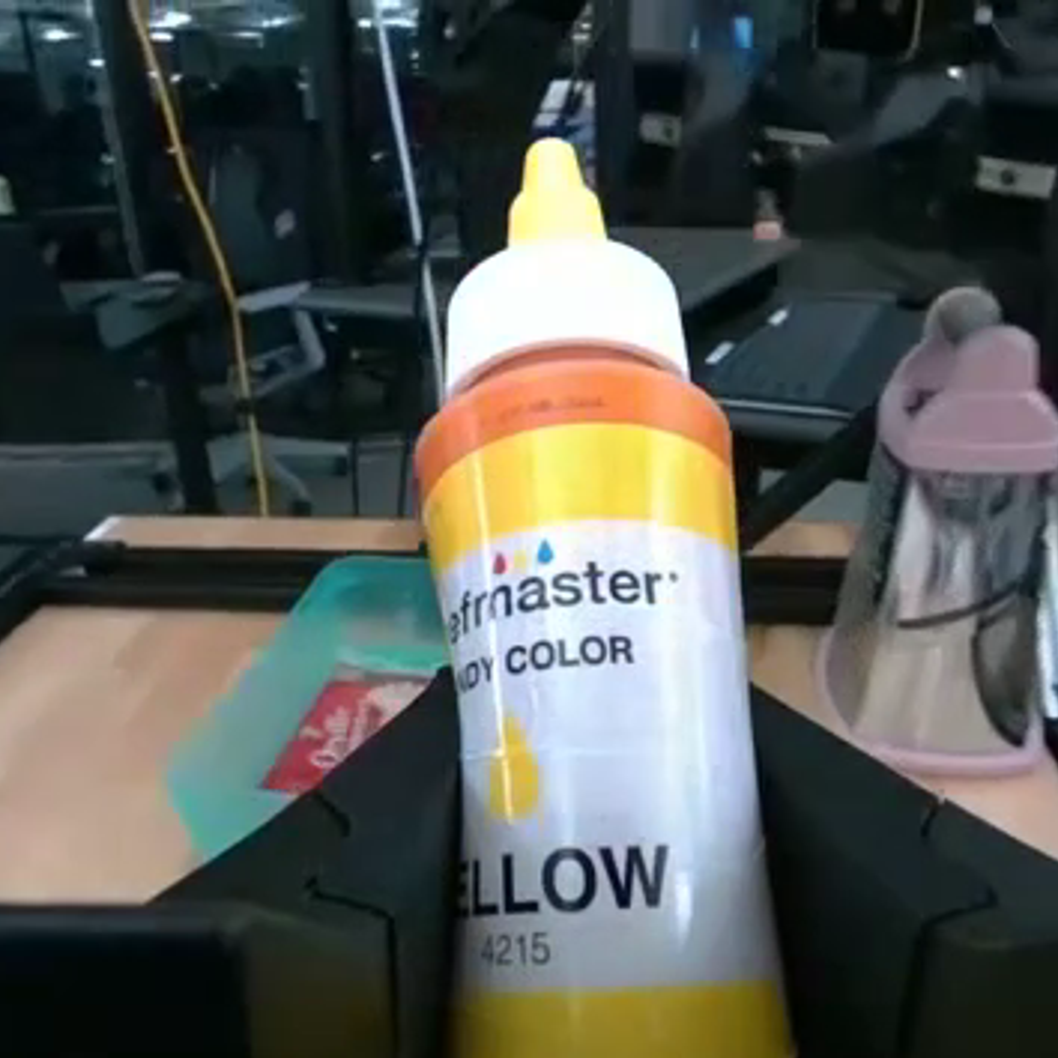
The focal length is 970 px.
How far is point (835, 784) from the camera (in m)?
0.077
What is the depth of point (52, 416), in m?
3.650
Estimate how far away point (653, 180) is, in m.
0.444
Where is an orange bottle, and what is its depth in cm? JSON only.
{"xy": [620, 981], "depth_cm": 7.4}
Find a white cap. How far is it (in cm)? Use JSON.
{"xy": [566, 288], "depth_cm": 9.8}
